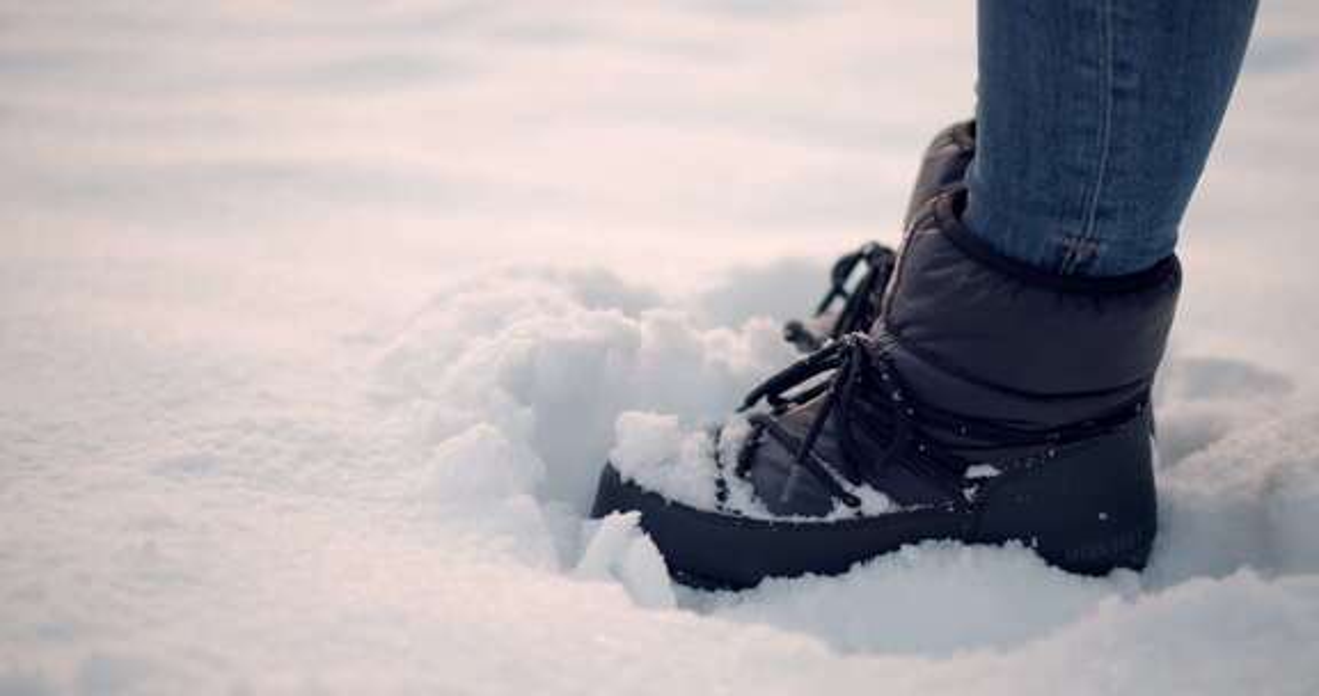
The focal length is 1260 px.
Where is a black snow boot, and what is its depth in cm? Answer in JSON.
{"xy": [942, 424], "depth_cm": 60.8}
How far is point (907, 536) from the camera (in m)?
0.615
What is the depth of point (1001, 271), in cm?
57.3
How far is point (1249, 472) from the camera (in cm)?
64.5
